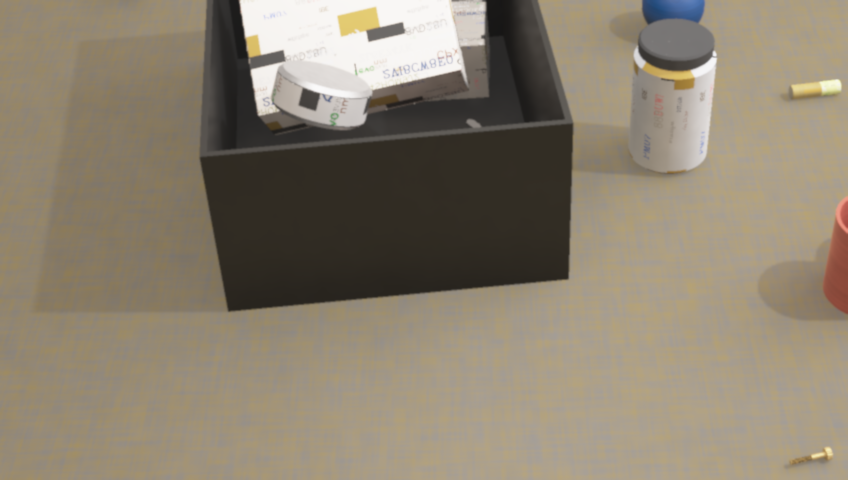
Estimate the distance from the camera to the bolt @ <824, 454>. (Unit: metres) 1.09
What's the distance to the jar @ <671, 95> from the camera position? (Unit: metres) 1.30
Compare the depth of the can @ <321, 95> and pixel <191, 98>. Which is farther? pixel <191, 98>
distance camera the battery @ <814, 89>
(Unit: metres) 1.44
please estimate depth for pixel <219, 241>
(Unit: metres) 1.19
